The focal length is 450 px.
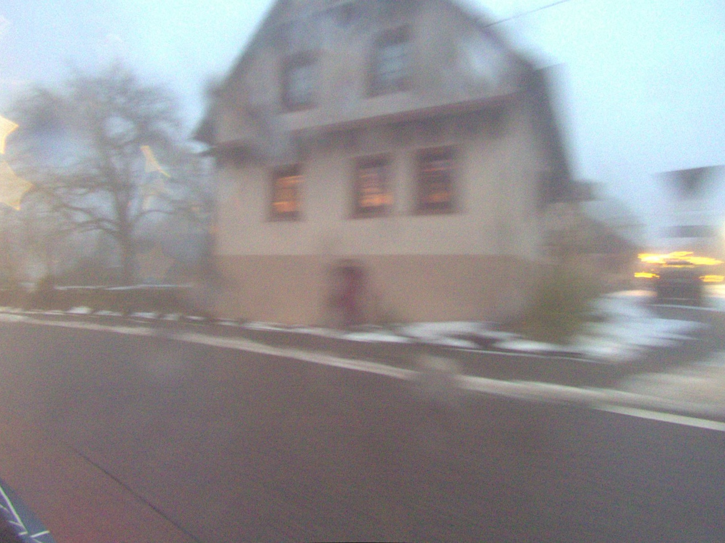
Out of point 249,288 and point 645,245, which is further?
point 249,288

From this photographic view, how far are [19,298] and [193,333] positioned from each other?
39.2ft

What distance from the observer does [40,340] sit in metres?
10.2

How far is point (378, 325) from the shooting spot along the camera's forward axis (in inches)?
370

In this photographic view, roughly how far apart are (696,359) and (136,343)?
9.88m

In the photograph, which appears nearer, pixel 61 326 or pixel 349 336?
pixel 349 336

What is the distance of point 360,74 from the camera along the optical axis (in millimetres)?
1151

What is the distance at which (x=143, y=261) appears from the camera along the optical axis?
27.9 m

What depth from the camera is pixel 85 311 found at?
635 inches

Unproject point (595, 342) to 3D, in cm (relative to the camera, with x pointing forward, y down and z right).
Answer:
(716, 110, 368)

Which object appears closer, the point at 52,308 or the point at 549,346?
the point at 549,346

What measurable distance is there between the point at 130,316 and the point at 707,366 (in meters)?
14.3

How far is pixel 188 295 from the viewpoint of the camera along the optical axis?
13.4 metres

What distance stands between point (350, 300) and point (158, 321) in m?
5.99

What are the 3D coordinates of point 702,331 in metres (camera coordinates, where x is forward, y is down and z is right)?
(8.15, 1.06, 6.11)

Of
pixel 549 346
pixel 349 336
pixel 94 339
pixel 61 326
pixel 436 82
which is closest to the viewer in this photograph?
pixel 436 82

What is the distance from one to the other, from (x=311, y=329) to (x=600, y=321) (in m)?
6.12

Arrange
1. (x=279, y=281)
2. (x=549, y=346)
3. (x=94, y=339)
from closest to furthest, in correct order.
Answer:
(x=549, y=346) < (x=94, y=339) < (x=279, y=281)

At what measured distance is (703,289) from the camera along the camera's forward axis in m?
13.7

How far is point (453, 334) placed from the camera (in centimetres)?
880

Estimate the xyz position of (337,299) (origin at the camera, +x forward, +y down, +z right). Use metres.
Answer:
(11.37, 0.68, -0.63)

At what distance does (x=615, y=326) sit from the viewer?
816cm

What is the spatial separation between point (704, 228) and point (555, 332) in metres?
3.16
